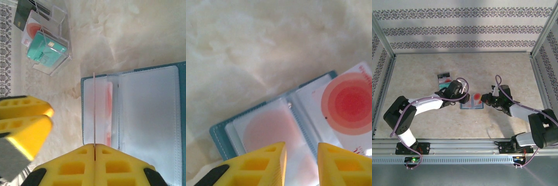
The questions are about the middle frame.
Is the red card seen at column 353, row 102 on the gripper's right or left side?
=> Relative to my fingers, the red card seen at column 353, row 102 is on my right.
